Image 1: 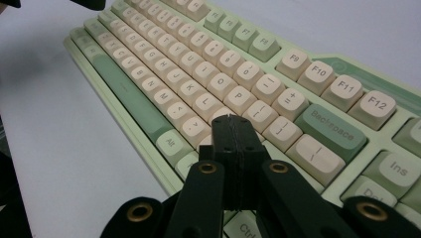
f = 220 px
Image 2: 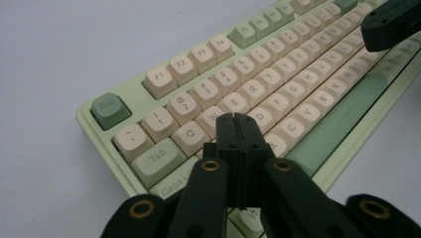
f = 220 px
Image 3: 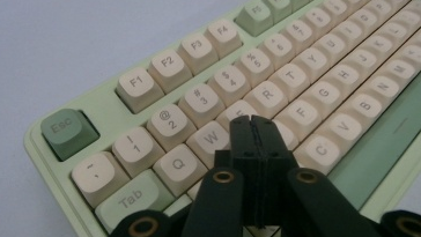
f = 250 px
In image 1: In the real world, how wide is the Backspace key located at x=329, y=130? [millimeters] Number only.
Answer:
18
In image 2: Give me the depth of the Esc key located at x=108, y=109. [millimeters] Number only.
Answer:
129
